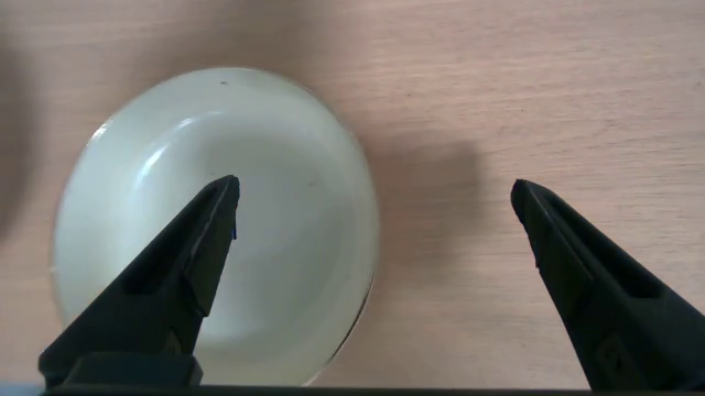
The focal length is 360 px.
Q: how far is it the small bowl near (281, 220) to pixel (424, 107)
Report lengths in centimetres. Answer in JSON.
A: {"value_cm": 7.7}
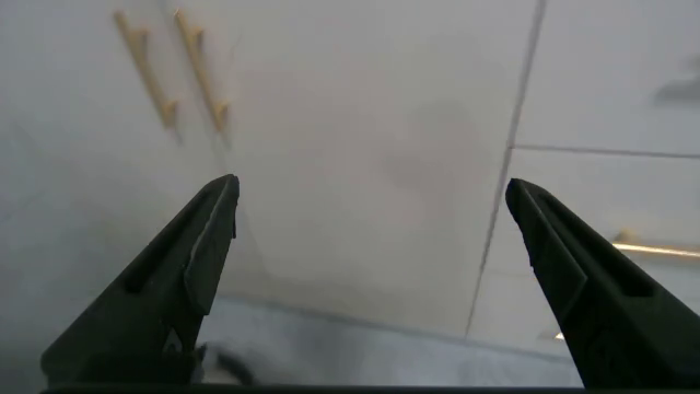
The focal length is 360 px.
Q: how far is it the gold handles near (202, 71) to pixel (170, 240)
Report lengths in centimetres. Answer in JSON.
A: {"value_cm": 39.2}
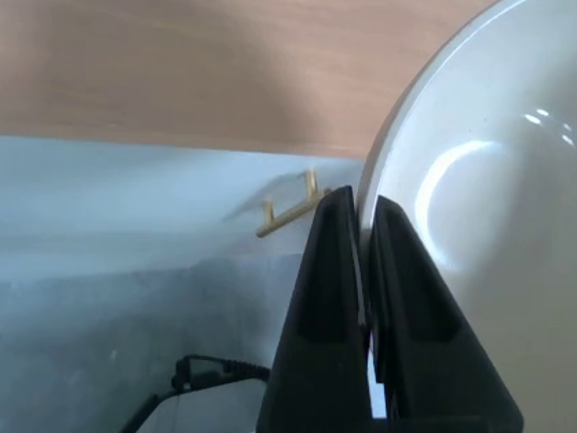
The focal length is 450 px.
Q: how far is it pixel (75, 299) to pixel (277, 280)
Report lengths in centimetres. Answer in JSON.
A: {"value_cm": 41.4}
